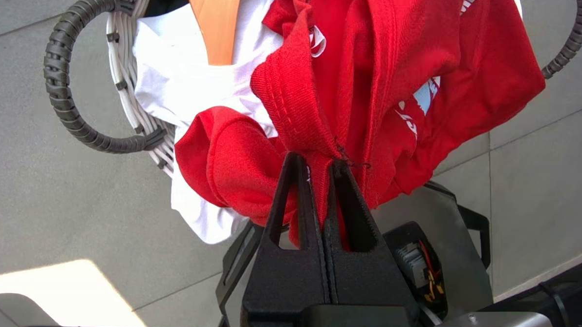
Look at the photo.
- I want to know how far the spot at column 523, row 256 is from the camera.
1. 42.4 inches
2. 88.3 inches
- 1
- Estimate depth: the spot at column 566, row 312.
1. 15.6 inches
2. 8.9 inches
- 1
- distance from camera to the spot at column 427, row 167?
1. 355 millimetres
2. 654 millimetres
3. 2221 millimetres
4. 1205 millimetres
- 1
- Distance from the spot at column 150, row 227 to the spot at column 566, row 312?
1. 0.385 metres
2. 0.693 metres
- 2
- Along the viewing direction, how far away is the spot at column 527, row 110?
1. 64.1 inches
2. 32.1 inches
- 2
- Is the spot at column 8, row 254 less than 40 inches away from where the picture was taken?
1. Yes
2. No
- 1
